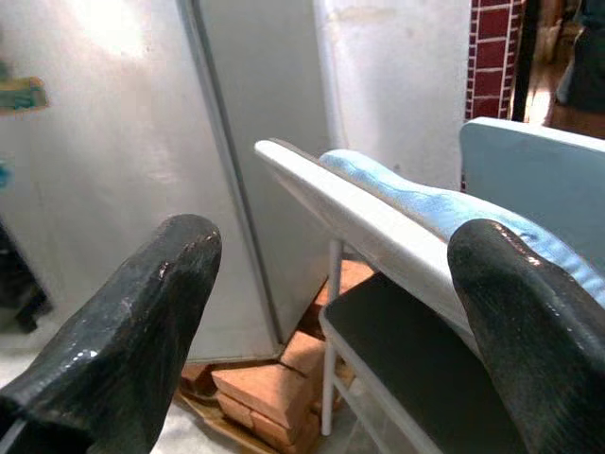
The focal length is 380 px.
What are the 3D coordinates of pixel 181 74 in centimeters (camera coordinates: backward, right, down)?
(-54.6, -17.1, -21.4)

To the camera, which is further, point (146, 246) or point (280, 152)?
point (280, 152)

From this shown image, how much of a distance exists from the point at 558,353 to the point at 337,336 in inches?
22.51

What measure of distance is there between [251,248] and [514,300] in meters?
0.653

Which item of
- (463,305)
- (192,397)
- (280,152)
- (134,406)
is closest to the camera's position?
(134,406)

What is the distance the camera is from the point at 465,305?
96 millimetres

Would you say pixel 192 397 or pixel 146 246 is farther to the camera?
pixel 192 397

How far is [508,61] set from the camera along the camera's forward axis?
69.6 cm

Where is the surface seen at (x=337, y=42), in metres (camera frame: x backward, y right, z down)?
(-0.871, 0.085, -0.416)

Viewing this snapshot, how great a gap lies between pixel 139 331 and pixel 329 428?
90.9cm

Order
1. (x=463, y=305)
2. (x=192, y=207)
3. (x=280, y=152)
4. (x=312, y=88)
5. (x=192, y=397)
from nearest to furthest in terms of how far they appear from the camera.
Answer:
(x=463, y=305) → (x=280, y=152) → (x=192, y=207) → (x=312, y=88) → (x=192, y=397)

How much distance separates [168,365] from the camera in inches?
2.80

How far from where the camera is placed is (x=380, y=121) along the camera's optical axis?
0.904 metres

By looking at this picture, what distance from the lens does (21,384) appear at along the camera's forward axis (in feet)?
0.170

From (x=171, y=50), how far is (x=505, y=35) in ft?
1.893

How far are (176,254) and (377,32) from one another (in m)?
0.868

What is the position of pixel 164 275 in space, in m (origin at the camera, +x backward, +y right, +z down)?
(-0.069, -0.025, 0.010)

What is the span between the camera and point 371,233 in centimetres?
27.7

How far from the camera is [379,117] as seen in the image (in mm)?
901

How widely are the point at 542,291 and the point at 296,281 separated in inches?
32.12

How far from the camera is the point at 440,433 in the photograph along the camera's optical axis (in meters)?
0.453

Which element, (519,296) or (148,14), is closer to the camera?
(519,296)

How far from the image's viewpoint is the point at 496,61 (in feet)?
2.316
